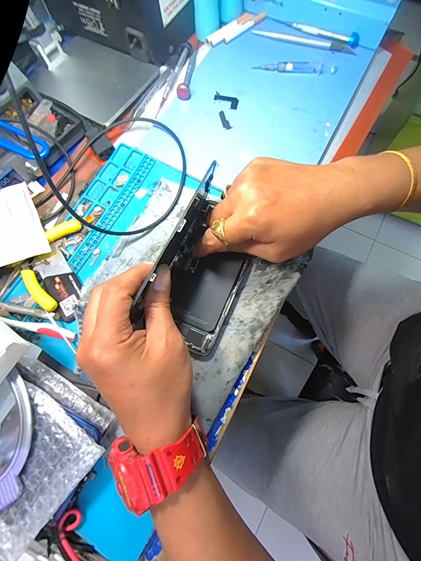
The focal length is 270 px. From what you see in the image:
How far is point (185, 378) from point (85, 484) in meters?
0.143

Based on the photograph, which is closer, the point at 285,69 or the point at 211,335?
the point at 211,335

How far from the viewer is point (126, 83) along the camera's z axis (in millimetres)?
361

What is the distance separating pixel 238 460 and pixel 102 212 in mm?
430

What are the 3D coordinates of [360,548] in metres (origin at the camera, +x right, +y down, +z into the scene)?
(0.202, 0.362, 0.361)

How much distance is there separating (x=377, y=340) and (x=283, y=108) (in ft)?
1.320

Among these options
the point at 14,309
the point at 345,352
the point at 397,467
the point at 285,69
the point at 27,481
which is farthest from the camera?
the point at 345,352

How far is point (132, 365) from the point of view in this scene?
7.04 inches

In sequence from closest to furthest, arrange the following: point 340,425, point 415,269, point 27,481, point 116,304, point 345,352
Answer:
1. point 116,304
2. point 27,481
3. point 340,425
4. point 345,352
5. point 415,269

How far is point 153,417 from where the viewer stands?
0.185 m

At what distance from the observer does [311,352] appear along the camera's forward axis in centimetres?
103.1

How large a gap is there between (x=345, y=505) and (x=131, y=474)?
371 millimetres

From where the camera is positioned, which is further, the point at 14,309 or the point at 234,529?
the point at 14,309

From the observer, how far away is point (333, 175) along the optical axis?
0.225 m

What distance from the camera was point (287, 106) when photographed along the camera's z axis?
35.0 cm

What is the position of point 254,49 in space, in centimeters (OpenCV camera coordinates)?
(6.3, -33.3, 38.4)

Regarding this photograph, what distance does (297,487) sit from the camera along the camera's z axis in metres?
0.402

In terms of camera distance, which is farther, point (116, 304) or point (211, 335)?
point (211, 335)

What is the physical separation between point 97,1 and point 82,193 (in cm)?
25.3

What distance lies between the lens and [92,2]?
0.347 meters

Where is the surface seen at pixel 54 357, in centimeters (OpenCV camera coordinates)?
(-15.4, 7.6, 26.4)

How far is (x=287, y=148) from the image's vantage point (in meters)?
0.331

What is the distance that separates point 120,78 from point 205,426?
0.444 meters
